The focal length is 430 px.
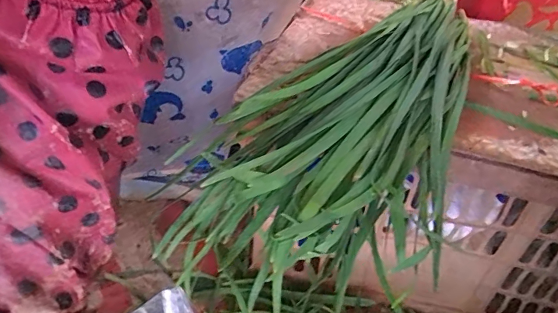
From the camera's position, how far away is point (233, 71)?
43.4 centimetres

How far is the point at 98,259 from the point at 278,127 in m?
0.170

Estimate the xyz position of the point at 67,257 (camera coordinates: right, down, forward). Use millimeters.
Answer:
(-137, 65, 286)

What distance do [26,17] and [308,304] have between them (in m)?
0.418

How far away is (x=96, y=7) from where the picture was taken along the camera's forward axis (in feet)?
0.802

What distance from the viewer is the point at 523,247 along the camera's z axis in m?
0.429

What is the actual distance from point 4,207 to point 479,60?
17.96 inches

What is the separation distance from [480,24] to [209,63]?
36.4 centimetres

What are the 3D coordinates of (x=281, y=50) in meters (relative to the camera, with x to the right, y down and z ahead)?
(0.003, -0.114, 0.464)

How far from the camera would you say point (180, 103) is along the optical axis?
434 mm

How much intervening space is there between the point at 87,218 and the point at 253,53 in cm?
22.4

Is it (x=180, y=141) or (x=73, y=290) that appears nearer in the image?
(x=73, y=290)

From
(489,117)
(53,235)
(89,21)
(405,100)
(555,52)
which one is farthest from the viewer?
(555,52)

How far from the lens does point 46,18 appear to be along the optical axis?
0.234m

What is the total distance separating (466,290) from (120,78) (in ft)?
1.437

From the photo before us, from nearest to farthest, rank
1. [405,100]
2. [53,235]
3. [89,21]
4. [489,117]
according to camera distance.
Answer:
[89,21] < [53,235] < [405,100] < [489,117]

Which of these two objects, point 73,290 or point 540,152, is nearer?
point 73,290

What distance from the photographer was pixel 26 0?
23.1 centimetres

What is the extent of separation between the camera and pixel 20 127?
262 millimetres

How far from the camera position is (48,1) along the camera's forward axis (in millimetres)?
232

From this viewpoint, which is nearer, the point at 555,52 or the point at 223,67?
the point at 223,67

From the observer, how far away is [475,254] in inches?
18.04

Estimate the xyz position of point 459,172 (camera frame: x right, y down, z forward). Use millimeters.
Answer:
(156, 14, 367)
